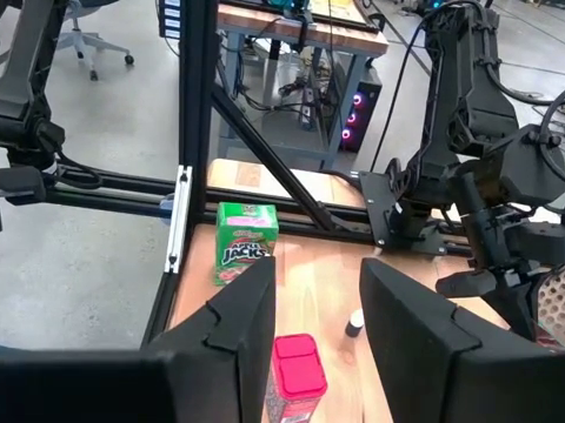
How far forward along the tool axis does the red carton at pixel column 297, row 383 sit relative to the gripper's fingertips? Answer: 7.3 in
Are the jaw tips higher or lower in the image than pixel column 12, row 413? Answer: higher
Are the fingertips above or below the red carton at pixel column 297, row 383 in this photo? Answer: above
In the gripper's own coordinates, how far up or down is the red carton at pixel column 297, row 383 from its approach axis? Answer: 9.0 in down
